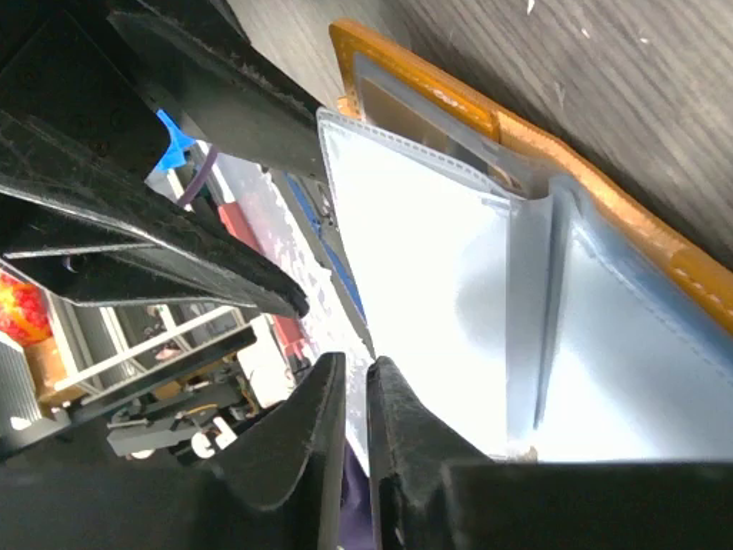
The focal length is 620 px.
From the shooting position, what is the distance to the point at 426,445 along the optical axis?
0.285 feet

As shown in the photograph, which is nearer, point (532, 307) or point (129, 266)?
point (532, 307)

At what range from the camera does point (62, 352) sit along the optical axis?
3882 millimetres

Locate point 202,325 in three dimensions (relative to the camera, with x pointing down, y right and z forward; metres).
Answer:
(0.334, -1.088, 4.083)

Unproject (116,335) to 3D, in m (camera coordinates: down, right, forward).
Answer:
(0.395, -1.636, 4.021)

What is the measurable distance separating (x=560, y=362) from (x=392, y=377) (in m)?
0.03

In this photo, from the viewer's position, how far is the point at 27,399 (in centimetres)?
390.0

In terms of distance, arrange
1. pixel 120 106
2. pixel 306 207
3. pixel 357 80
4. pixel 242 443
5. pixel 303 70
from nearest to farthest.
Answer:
pixel 242 443 → pixel 357 80 → pixel 120 106 → pixel 303 70 → pixel 306 207

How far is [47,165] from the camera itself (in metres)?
0.12

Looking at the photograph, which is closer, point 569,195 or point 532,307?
point 569,195

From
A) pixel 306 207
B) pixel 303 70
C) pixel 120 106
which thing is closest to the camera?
pixel 120 106

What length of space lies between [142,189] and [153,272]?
37 millimetres

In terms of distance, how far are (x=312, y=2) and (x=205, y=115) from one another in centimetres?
6.4

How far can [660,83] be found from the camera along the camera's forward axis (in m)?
0.08

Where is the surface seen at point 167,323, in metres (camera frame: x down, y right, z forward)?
(0.322, -1.305, 4.048)

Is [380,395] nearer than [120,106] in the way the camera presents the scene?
Yes

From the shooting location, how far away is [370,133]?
0.12m

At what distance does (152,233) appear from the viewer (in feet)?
0.42

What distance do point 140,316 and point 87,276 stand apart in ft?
13.83

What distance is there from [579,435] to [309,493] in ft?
0.24

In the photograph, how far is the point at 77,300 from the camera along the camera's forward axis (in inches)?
6.61

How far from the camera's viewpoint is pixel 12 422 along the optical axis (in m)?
3.83

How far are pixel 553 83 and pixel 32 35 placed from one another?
0.409 ft
